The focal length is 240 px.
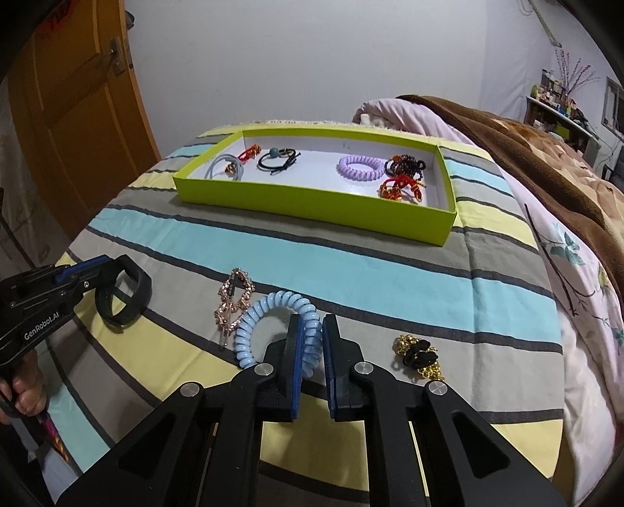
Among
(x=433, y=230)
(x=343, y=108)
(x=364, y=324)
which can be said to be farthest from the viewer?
(x=343, y=108)

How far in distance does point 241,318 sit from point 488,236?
21.1 cm

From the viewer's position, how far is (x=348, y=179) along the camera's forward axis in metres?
0.239

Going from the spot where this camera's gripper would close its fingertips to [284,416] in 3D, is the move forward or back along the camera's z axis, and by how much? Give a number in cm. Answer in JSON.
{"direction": "back", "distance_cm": 6.8}

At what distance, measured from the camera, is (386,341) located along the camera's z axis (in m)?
0.129

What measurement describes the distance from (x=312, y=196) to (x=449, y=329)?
0.445ft

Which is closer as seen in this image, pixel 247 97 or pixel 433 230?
pixel 433 230

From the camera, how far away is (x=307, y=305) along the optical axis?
0.133m

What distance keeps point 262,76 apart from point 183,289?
48.02 inches

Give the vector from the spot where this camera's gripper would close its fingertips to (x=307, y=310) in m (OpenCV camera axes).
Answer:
(-0.003, -0.010, 0.003)

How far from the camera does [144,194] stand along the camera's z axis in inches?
10.89

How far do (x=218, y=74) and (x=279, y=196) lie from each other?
1182 millimetres

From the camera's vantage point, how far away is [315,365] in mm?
116

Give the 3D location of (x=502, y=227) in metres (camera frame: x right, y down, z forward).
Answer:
(0.186, -0.034, 0.175)

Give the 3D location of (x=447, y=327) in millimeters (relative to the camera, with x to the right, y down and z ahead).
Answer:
(85, 41, 128)

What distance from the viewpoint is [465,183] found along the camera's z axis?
229 millimetres

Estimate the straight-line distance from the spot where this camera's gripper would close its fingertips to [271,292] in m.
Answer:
0.042

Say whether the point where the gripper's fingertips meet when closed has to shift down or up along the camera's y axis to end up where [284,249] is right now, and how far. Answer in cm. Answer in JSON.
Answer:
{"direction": "up", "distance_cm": 4.6}

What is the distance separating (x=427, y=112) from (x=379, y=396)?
0.623 m

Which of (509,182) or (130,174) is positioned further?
(130,174)

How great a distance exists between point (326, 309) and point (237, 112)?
1.272 m

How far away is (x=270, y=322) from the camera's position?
0.466 feet

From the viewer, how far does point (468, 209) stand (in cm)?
19.5

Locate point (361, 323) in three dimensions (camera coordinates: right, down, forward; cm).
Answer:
(3.1, 3.7, 13.8)

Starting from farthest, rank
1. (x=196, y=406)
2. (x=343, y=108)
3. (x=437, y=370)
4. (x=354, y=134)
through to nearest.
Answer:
(x=343, y=108) > (x=354, y=134) > (x=437, y=370) > (x=196, y=406)

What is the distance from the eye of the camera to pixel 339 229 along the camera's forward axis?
19.2 cm

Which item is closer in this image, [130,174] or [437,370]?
[437,370]
